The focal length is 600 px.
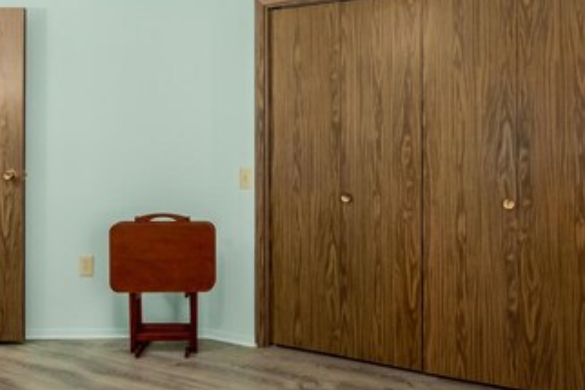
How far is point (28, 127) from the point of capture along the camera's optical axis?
10.5 feet

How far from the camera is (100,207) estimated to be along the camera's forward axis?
3.31m

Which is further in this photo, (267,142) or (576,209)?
(267,142)

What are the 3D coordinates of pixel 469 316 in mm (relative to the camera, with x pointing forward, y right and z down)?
(2993, 779, 545)

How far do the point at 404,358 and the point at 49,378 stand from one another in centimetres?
170

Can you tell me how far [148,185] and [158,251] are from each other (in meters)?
0.50

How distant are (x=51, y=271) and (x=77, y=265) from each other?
15cm

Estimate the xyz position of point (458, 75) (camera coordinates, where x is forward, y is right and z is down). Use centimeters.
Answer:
(292, 75, -56)

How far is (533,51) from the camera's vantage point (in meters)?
2.79

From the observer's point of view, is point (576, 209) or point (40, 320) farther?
point (40, 320)

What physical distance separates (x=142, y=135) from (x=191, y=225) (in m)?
0.66

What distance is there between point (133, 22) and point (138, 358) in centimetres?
184

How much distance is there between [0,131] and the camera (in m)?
3.05

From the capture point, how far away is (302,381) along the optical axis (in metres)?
2.92

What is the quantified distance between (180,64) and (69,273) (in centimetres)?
136

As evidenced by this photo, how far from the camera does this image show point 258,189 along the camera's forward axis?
3.31m

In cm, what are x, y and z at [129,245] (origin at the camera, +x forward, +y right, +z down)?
(299, -83, 26)

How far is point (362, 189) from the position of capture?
3.13 metres

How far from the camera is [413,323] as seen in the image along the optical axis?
3.10 metres

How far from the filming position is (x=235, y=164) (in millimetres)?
3356
